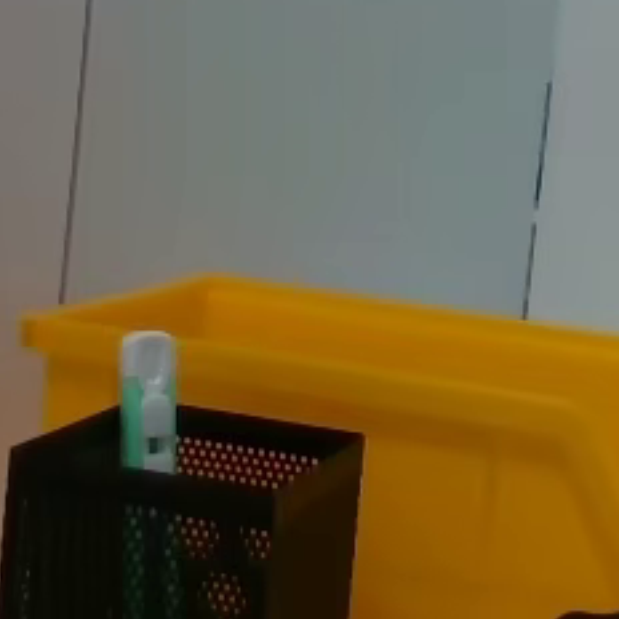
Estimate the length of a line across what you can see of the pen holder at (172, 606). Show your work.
Real size ≈ 9.6 cm
Opposite edges: (1, 582), (346, 612)
Size in pixels = √((346 - 1)² + (612 - 582)²) = 346 px
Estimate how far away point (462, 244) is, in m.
0.932
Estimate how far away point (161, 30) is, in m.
0.688
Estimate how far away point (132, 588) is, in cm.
40.1
